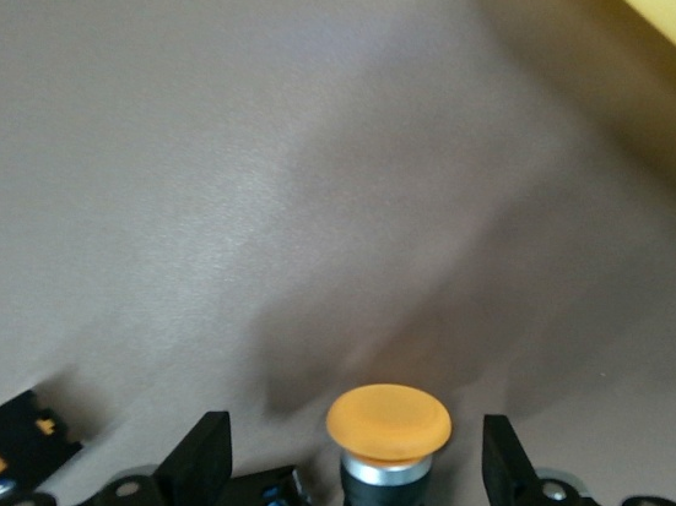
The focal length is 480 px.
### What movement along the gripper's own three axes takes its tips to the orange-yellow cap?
right 1.0 cm, up 1.1 cm, back 1.8 cm

